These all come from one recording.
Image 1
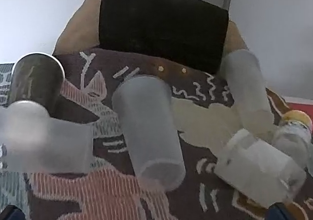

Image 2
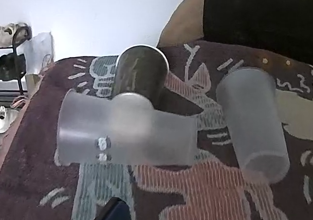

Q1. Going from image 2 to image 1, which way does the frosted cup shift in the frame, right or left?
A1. Left

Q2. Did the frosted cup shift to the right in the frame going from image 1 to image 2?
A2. Yes

